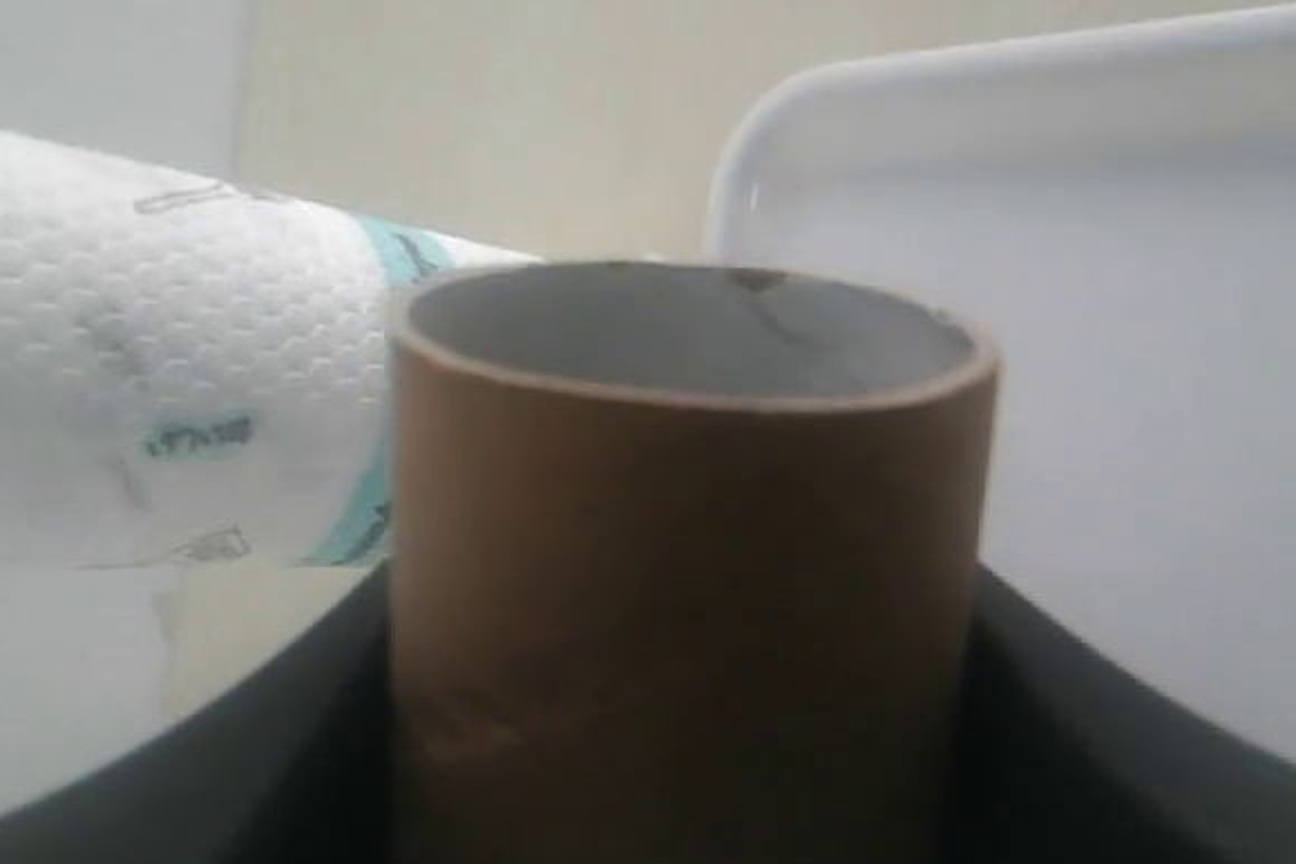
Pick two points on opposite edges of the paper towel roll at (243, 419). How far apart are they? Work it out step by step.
True size ~ 7.2 cm
Edge pixels: (243, 188), (243, 554)
Apparent size = 554 - 188 = 366 px
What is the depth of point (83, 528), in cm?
19.4
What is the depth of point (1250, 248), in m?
0.186
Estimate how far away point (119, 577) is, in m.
0.437
